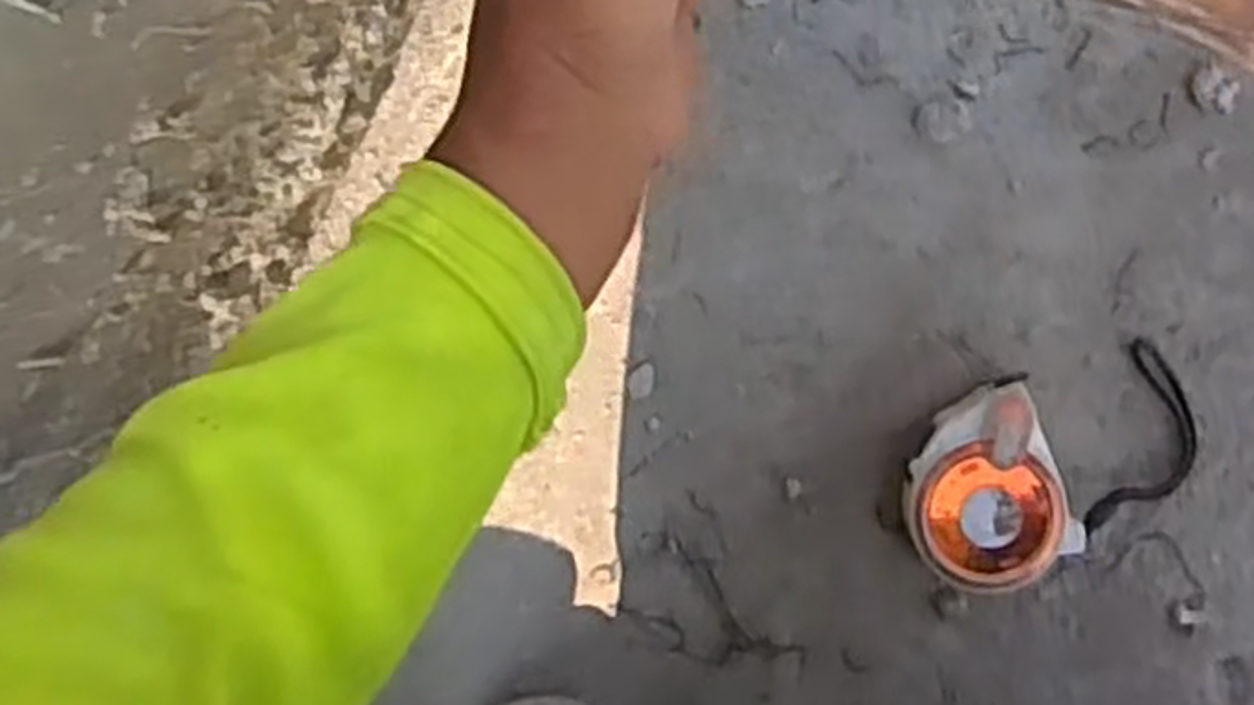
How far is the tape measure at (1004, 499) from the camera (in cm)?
53.2
